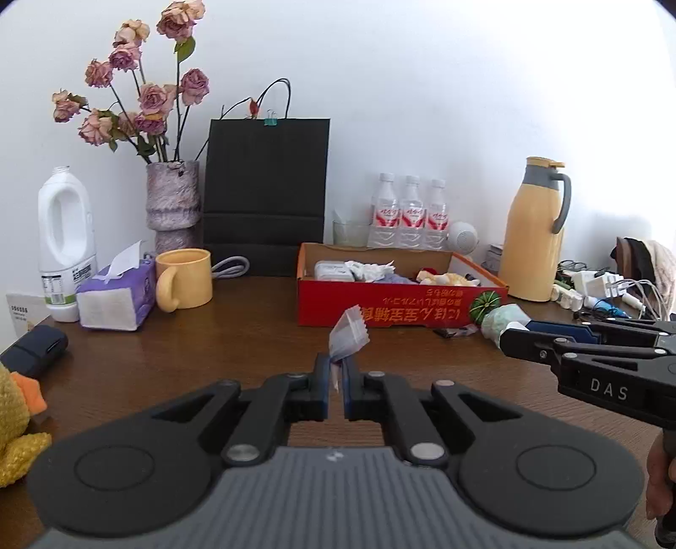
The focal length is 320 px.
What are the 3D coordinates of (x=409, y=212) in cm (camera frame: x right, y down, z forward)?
(16.6, -16.3, 69.9)

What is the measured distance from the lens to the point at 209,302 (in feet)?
1.650

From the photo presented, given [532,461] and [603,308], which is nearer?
[532,461]

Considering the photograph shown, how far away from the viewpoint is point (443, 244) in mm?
737

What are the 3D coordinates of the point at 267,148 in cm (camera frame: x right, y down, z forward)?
(-14.0, -27.0, 58.4)

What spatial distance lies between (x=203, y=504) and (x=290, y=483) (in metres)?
0.017

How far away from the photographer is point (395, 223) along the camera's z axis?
2.317ft

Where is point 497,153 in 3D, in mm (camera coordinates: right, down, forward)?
(429, -346, 715)

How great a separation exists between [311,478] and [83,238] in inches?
21.22

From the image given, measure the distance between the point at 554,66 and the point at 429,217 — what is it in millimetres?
693

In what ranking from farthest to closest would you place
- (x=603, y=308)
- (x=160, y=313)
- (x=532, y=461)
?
(x=603, y=308), (x=160, y=313), (x=532, y=461)

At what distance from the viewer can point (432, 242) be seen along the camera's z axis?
0.726m

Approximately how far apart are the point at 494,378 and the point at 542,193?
1.460 feet

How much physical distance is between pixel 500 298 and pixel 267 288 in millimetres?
412

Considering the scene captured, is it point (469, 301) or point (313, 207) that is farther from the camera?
point (313, 207)

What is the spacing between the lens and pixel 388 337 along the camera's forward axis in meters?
0.435

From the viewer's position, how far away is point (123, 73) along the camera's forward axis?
551mm

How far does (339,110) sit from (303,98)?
3.46 inches

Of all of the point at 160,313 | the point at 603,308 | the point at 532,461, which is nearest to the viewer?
the point at 532,461

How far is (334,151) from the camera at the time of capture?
69.4cm

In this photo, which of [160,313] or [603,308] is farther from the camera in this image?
[603,308]

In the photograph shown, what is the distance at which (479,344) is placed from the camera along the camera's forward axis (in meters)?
0.422

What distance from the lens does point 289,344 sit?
15.71 inches
